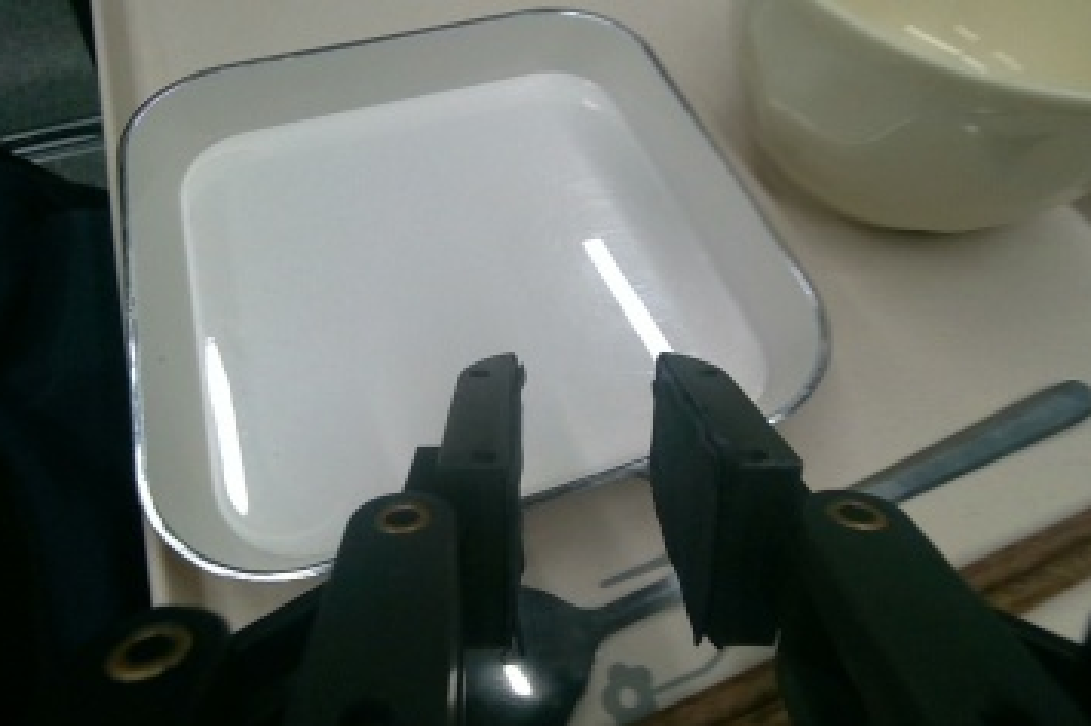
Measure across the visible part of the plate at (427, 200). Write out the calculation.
Actual size: about 17.0 cm
Edges: (132, 366), (724, 166)
Size in the image = sqrt((724 - 132)^2 + (366 - 166)^2) = 625 px
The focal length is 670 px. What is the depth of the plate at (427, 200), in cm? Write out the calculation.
Depth = focal length * actual size / size in the image = 670 * 17.0 / 625 = 18.2 cm
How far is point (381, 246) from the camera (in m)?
0.182
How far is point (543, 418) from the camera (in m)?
0.158
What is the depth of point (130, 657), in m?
0.056
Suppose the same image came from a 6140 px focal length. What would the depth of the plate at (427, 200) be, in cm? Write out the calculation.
Depth = focal length * actual size / size in the image = 6140 * 17.0 / 625 = 167.0 cm
